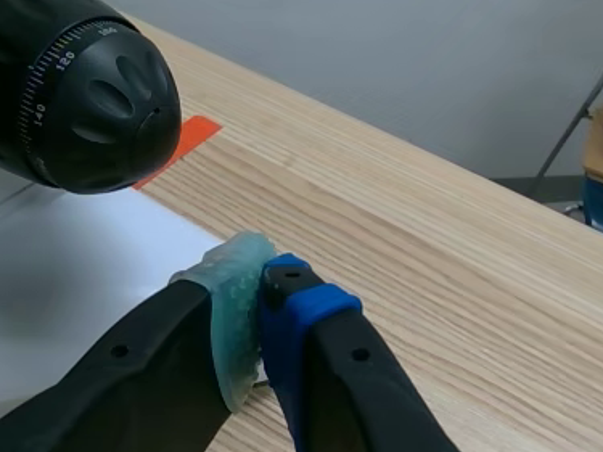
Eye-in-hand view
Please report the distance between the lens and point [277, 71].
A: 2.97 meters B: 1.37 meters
B
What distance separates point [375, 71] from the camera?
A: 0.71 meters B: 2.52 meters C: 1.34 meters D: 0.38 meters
C
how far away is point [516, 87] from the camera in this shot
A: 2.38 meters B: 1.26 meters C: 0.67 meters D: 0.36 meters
B
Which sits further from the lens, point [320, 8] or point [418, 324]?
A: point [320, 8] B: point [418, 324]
A
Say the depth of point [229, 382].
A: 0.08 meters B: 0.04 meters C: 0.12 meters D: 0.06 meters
C
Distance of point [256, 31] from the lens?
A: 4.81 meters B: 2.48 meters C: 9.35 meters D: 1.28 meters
D
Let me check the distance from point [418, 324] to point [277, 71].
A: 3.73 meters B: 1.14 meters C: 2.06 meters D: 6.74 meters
B
